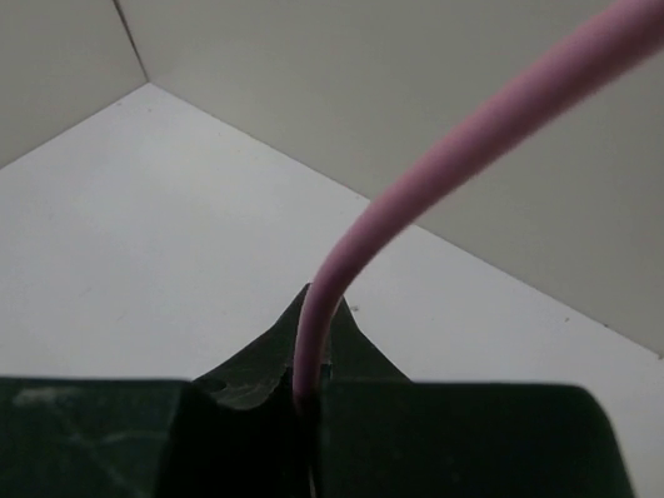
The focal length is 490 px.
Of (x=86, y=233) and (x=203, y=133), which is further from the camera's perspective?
(x=203, y=133)

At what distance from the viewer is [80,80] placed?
0.78m

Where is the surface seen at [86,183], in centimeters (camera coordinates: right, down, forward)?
(-35.4, -9.5, 70.8)

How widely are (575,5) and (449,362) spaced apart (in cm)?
34.1

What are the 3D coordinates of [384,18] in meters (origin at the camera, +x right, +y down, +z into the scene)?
(0.048, -0.211, 0.439)

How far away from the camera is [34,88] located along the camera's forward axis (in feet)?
2.40

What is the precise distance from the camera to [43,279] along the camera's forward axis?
0.61 m

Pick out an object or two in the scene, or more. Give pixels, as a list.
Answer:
- thin pink cable (494, 125)

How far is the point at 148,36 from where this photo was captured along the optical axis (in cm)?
75.3

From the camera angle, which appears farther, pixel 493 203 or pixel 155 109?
pixel 155 109

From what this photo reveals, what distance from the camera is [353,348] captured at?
9.5 centimetres

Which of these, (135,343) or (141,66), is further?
(141,66)

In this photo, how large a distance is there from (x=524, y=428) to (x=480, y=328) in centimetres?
52.6

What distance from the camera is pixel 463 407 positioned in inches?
1.29

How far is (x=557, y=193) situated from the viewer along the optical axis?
44.6 centimetres

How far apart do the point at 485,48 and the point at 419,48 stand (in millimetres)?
67

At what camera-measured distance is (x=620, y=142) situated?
37.2 cm

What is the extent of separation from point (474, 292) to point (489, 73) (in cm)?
25.2
